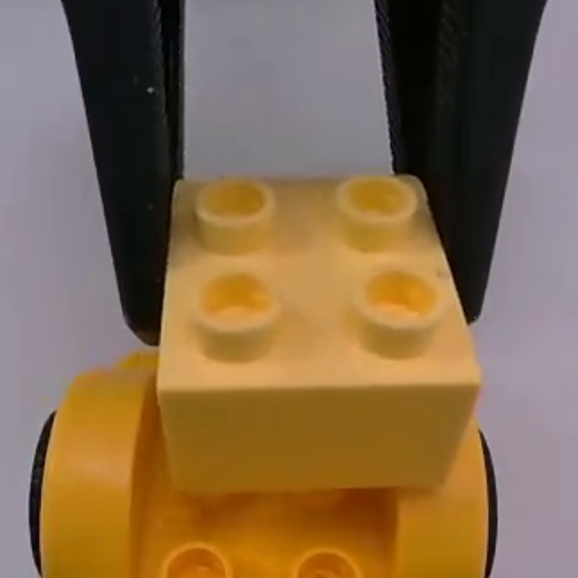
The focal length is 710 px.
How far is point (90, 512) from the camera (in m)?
0.08
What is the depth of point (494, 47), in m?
0.07
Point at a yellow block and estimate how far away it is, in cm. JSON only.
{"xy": [317, 435], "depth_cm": 7.2}
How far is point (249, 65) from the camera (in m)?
0.21
